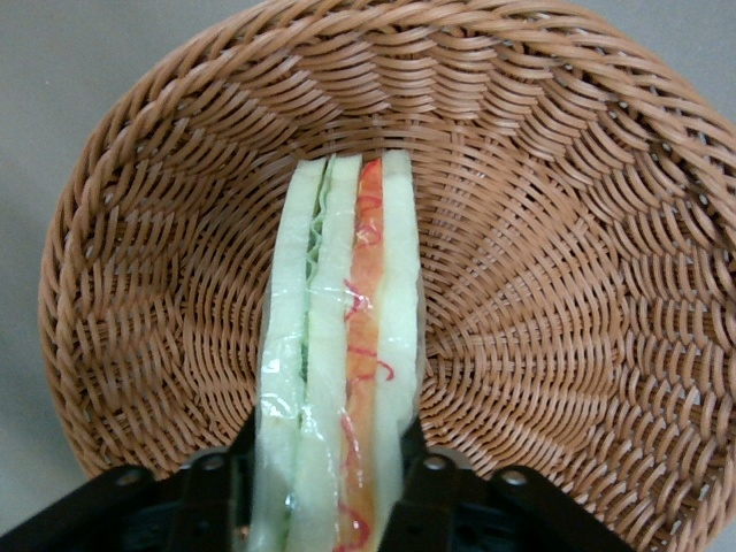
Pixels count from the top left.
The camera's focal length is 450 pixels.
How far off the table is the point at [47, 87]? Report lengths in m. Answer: approximately 0.000 metres
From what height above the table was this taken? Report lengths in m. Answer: approximately 0.211 metres
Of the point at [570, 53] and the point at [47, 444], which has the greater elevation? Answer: the point at [570, 53]
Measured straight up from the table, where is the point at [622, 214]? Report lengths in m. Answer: approximately 0.021 metres
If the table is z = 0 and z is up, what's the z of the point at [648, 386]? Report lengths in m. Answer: approximately 0.024 metres
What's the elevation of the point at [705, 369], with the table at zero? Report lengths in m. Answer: approximately 0.041 metres
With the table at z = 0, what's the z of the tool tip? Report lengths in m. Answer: approximately 0.072 metres
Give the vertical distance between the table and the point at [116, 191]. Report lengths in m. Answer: approximately 0.047 metres
